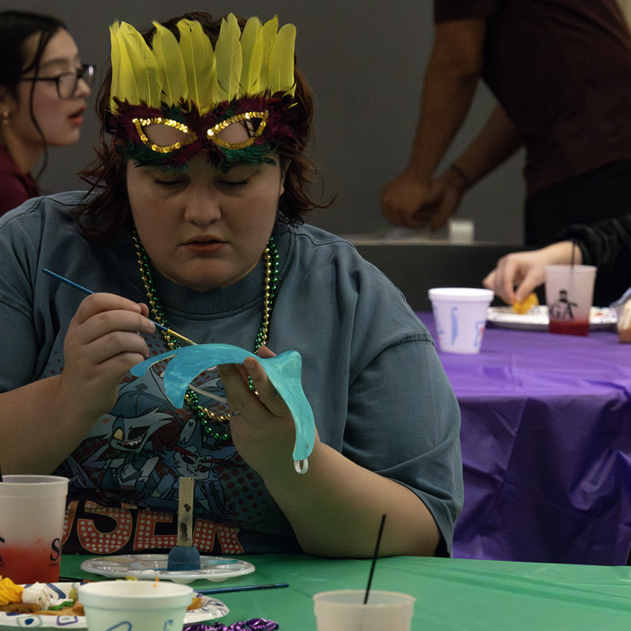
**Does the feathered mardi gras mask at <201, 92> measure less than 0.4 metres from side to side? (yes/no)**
yes

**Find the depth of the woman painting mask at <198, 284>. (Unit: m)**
1.95 metres

